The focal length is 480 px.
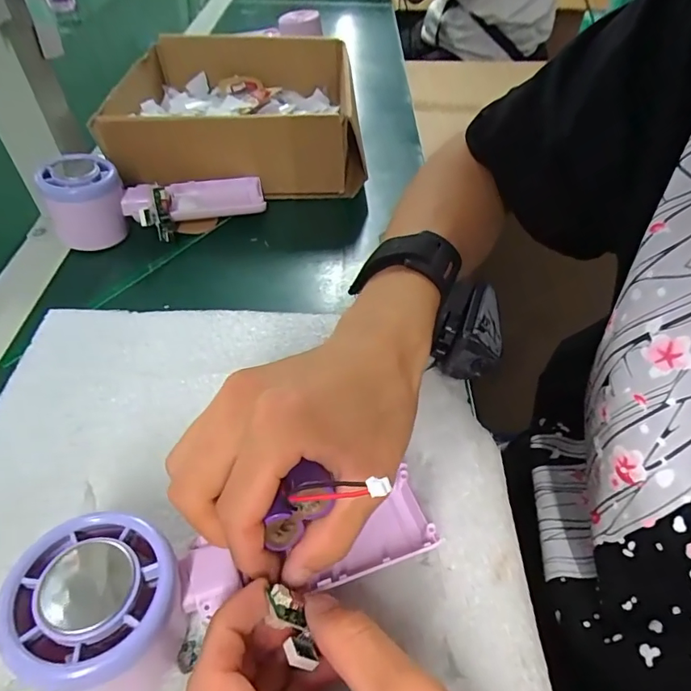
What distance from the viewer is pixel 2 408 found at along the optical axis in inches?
10.74

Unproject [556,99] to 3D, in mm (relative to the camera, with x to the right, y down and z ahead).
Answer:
(121, -141, 277)

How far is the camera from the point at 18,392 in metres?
0.28

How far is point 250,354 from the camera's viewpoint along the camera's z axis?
0.995 ft

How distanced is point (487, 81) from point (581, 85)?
702 millimetres

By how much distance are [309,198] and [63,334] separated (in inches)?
9.16

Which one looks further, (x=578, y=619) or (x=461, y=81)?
(x=461, y=81)

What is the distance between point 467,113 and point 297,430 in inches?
30.26

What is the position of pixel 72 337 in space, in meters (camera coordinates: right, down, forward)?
(-0.174, -0.005, 0.307)

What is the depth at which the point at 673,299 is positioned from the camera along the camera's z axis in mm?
212

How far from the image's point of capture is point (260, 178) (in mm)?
417

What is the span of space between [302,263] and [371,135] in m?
0.20

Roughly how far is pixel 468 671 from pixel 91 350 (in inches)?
10.52

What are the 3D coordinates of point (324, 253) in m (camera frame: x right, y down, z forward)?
(-0.017, -0.074, 0.390)

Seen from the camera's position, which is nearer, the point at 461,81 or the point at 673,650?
the point at 673,650

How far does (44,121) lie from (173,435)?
0.885 feet

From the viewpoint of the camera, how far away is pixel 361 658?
15.6 cm

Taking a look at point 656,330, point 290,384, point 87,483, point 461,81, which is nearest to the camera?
point 290,384

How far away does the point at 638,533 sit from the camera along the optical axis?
0.741ft

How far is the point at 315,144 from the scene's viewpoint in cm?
39.8

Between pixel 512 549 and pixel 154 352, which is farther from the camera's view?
pixel 154 352

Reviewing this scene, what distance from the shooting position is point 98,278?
0.37m

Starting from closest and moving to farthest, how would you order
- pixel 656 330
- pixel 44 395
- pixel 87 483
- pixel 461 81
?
pixel 656 330 < pixel 87 483 < pixel 44 395 < pixel 461 81
